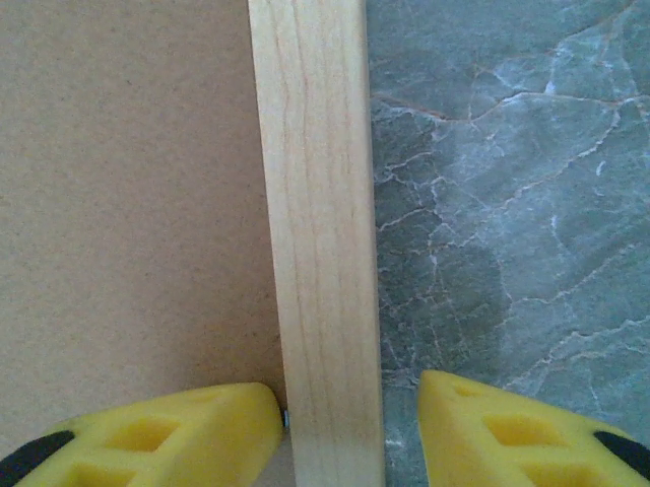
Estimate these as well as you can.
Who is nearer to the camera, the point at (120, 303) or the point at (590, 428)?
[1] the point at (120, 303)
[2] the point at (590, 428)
2

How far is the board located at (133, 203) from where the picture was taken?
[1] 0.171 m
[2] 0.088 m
2

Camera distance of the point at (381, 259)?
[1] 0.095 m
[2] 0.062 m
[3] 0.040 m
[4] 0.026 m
1

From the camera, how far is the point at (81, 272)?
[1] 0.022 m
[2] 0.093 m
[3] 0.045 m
2

